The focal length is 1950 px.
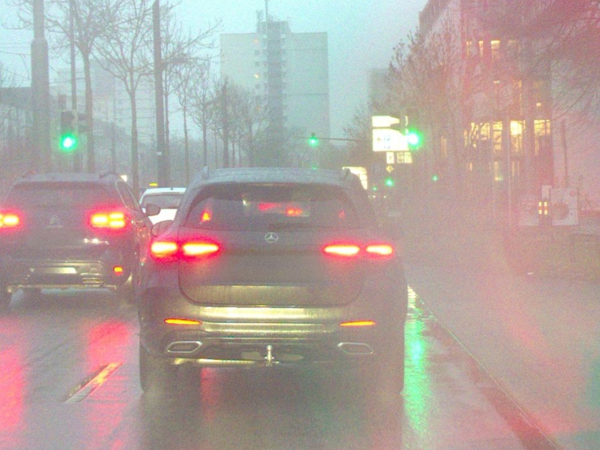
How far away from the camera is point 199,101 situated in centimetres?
1271

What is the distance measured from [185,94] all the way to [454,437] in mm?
2822

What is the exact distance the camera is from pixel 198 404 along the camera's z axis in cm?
1277

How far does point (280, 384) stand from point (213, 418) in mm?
489

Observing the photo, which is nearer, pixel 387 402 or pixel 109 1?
pixel 387 402

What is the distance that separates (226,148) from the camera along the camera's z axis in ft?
41.9

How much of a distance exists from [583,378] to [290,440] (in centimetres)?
309

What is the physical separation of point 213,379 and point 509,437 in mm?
1951

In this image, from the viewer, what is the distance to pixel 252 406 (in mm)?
12710

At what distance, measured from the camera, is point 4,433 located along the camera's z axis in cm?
1218

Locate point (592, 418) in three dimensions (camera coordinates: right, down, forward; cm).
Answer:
(183, 120, 1220)

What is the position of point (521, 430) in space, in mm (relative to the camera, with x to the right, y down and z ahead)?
(1416, 1309, 12505)

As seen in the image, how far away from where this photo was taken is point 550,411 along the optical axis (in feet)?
42.3

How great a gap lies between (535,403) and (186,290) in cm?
239

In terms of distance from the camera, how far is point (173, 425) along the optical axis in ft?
41.4

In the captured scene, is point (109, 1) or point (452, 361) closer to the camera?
point (452, 361)

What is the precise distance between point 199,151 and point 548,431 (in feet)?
9.49

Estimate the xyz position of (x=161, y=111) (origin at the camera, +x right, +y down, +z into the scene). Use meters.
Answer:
(-0.91, -0.74, 12.84)

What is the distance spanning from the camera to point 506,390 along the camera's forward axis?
12.6 meters

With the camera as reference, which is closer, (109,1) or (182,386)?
(182,386)

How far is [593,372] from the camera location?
15.2 m
